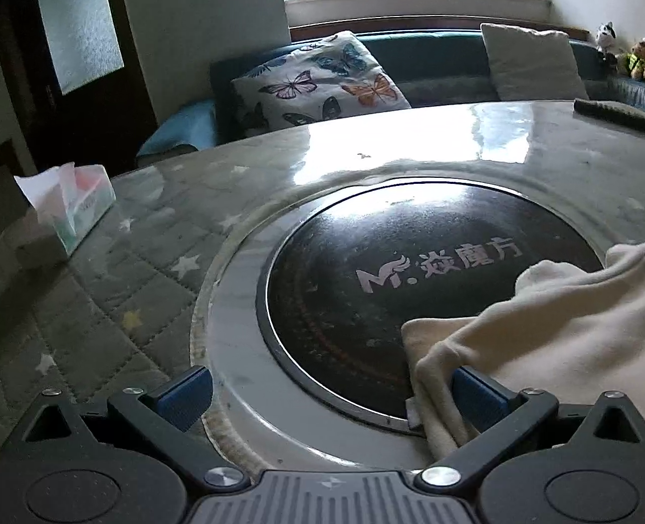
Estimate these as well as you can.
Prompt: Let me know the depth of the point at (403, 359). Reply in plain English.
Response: The camera sees the point at (403, 359) at a depth of 17.8 cm.

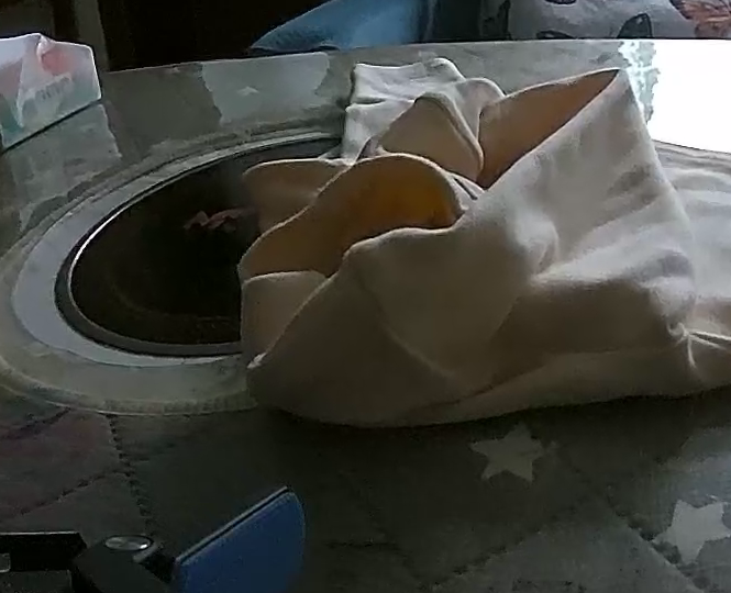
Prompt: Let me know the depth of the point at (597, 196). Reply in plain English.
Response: The camera sees the point at (597, 196) at a depth of 28.9 cm.

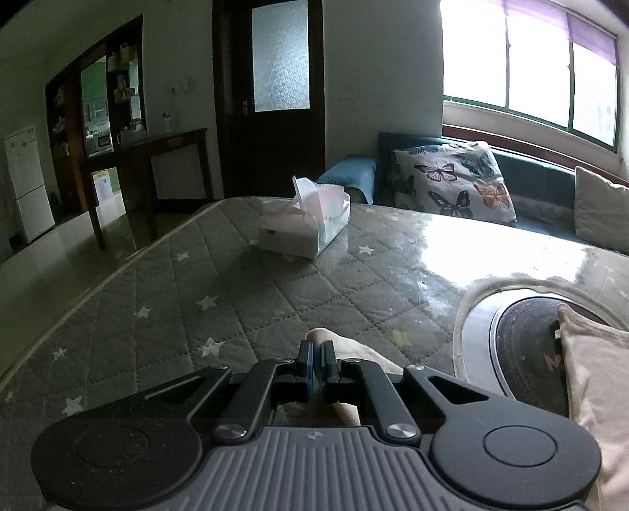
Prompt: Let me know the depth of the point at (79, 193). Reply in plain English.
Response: The camera sees the point at (79, 193) at a depth of 292.7 cm.

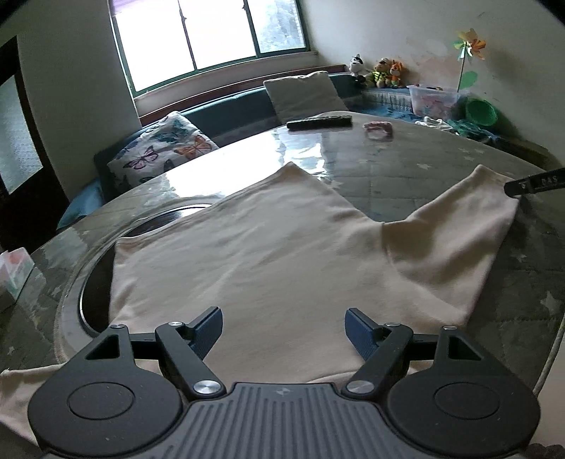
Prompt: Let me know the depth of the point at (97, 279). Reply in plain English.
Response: The camera sees the point at (97, 279) at a depth of 28.4 cm.

